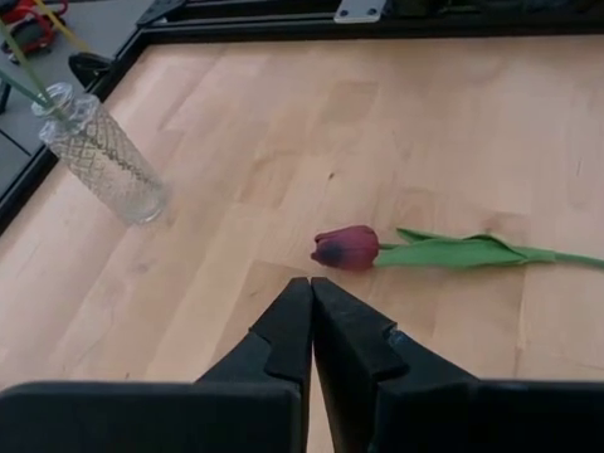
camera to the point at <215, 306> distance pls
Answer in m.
0.315 m

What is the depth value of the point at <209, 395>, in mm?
34 mm

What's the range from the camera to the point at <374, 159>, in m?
0.360 m

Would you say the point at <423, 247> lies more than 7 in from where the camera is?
yes

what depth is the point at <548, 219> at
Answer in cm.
29.6 cm

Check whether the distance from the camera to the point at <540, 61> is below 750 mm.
yes

